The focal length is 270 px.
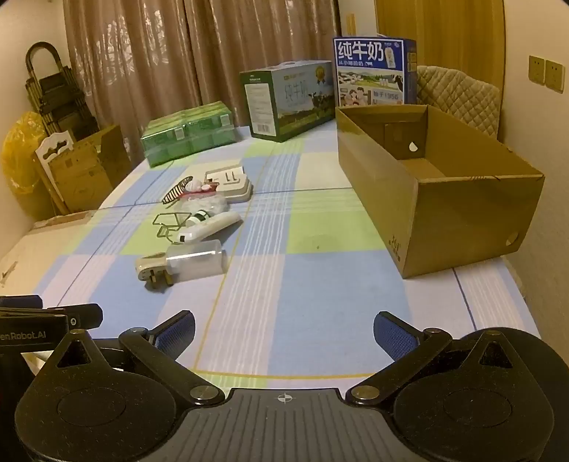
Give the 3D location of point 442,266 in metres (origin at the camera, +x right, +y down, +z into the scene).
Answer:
(0.196, 0.041, 0.300)

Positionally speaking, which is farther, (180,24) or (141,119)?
(141,119)

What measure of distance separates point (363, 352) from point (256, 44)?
5.516 feet

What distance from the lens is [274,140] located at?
73.0 cm

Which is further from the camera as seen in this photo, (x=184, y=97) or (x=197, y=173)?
(x=184, y=97)

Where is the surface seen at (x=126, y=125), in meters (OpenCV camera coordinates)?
(-1.149, -0.788, 1.677)

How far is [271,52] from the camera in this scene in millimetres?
1386

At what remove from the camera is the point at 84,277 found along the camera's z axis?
0.38m

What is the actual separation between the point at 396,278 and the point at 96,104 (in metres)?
2.27

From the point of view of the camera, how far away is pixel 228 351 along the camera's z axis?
0.856ft

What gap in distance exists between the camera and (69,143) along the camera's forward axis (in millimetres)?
1278

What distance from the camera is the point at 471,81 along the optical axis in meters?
0.65

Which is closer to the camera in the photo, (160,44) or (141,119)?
(160,44)

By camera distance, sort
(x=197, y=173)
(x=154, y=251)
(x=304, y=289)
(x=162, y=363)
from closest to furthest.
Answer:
(x=162, y=363)
(x=304, y=289)
(x=154, y=251)
(x=197, y=173)

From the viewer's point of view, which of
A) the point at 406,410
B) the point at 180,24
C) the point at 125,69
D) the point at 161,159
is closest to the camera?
the point at 406,410

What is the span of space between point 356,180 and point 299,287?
0.754 feet

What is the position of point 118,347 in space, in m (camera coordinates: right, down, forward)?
(-0.055, 0.038, 0.073)

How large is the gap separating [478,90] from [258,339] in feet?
3.16

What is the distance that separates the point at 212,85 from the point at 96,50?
39.71 inches

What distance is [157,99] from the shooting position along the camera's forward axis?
62.47 inches

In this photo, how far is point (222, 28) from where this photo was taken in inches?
50.52

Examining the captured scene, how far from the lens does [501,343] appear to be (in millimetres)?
62

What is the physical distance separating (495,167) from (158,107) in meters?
1.92
